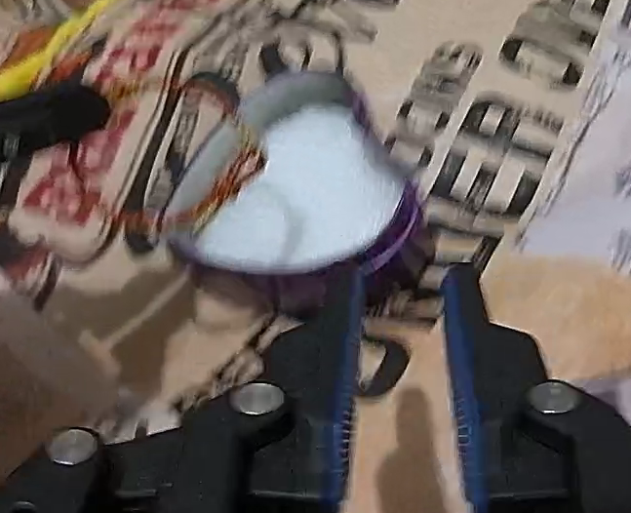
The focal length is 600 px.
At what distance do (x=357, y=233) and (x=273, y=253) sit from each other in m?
0.03

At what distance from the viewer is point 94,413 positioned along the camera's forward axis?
21.8cm

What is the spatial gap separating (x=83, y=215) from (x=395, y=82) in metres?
0.16

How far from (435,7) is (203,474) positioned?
0.31 meters

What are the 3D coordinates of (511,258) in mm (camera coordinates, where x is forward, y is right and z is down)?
(202, 67, 2)

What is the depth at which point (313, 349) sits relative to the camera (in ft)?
0.32

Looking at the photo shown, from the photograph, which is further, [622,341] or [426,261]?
[426,261]

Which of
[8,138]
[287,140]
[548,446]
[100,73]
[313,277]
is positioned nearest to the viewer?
[548,446]

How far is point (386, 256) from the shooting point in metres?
0.20

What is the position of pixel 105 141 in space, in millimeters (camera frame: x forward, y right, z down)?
(301, -111, -56)

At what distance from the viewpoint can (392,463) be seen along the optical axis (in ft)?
0.54

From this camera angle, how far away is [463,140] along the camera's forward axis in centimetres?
24.7

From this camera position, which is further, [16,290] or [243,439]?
[16,290]

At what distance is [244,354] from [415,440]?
7.8cm

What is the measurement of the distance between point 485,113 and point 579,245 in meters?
0.08

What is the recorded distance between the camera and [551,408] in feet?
0.24

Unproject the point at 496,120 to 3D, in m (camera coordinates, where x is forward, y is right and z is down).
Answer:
(0.246, 0.078, -0.057)

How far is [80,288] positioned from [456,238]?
166mm

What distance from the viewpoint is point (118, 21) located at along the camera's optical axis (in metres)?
0.36

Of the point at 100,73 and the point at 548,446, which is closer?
the point at 548,446

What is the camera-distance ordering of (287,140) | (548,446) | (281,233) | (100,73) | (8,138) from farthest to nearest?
(100,73) > (287,140) > (281,233) > (8,138) > (548,446)

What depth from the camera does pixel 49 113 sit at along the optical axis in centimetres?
16.6

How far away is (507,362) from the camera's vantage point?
88 mm
